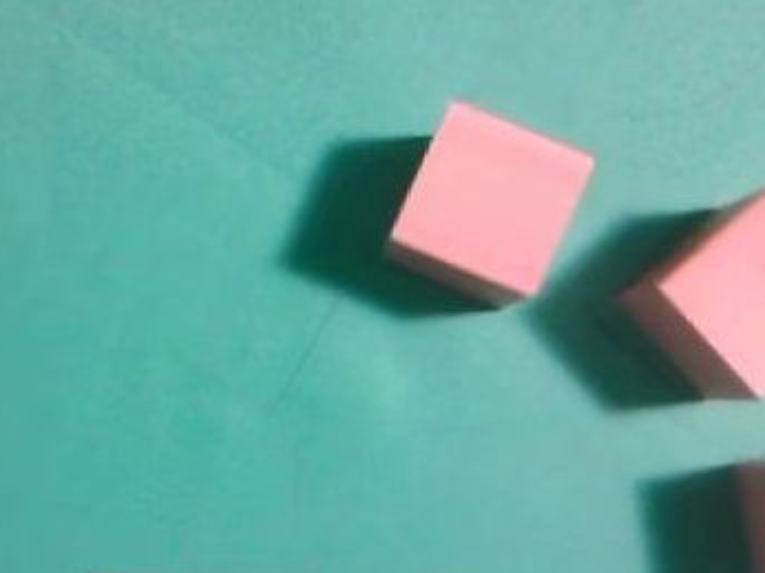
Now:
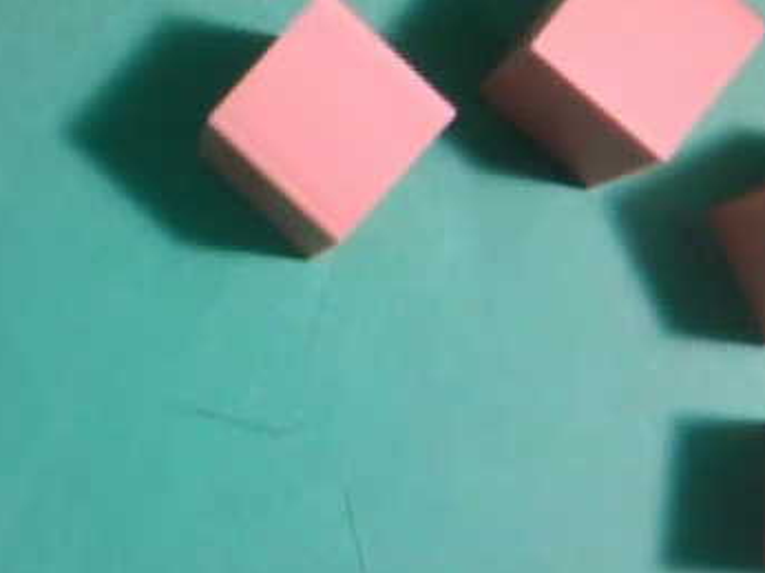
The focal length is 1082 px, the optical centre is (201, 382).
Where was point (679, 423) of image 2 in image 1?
[641, 482]
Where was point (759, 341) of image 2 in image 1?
[695, 397]
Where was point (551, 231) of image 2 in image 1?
[479, 351]
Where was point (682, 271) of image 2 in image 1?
[606, 353]
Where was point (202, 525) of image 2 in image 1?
out of view
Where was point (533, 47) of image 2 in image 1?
[393, 235]
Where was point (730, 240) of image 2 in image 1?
[639, 318]
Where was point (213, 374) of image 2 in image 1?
[225, 549]
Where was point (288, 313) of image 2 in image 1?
[273, 482]
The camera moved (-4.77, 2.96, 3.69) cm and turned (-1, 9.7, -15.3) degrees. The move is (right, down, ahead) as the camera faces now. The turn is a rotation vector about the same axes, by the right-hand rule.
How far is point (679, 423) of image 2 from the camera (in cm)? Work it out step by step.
In image 1: (641, 482)
Lens distortion: small
Corrected for the turn = (641, 482) rotated by (1, -9.7, 15.3) degrees = (404, 542)
Disparity in x = 404 - 679 = -275 px
Pixels from centre = 404 - 201 = 203 px
Depth = (focal length * move right - pixels from centre * move ahead) / disparity = (1082 * (-4.77) - 203 * 3.69) / (-275) = (-5161.14 - 749.07) / (-275) = -5910.21 / (-275) = 21.5 cm
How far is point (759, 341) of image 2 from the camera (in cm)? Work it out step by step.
In image 1: (695, 397)
Lens distortion: small
Corrected for the turn = (695, 397) rotated by (1, -9.7, 15.3) degrees = (472, 477)
Disparity in x = 472 - 759 = -287 px
Pixels from centre = 472 - 201 = 271 px
Depth = (focal length * move right - pixels from centre * move ahead) / disparity = (1082 * (-4.77) - 271 * 3.69) / (-287) = (-5161.14 - 999.99) / (-287) = -6161.13 / (-287) = 21.5 cm
